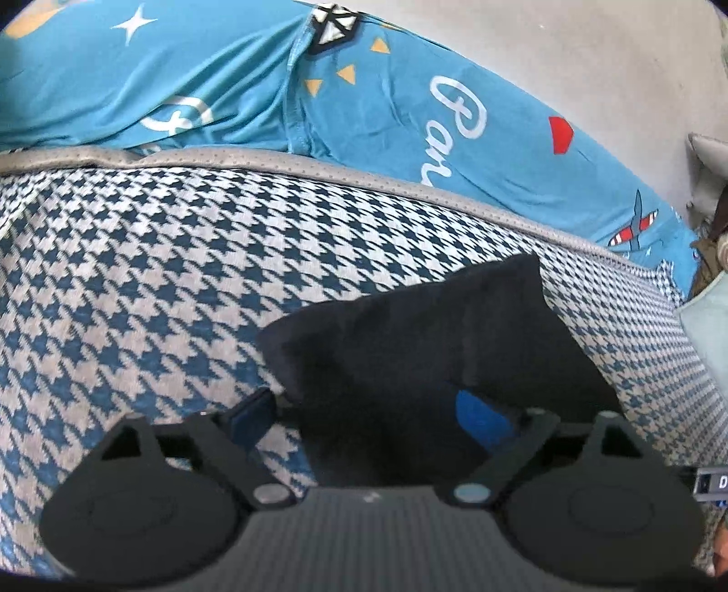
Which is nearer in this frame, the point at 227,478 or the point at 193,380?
the point at 227,478

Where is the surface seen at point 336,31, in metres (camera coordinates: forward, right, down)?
(0.242, -0.034, -0.270)

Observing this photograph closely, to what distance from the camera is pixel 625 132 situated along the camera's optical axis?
35.0cm

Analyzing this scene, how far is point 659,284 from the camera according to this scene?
577 mm

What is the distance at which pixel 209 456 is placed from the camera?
68 mm

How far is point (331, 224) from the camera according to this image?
253mm

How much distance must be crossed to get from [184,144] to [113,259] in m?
0.158

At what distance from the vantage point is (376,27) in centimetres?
25.4

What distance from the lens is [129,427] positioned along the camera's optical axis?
74mm

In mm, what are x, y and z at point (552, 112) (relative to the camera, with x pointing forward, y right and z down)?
(350, 244, -268)

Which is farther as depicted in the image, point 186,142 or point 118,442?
point 186,142

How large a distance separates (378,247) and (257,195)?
0.345 feet

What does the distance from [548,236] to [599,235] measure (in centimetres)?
17.6

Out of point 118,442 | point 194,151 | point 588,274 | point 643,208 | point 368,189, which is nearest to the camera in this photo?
point 118,442

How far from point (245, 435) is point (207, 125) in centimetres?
28.5

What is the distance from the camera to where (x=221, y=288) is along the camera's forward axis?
181 mm

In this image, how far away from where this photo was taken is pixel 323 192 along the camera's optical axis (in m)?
0.283
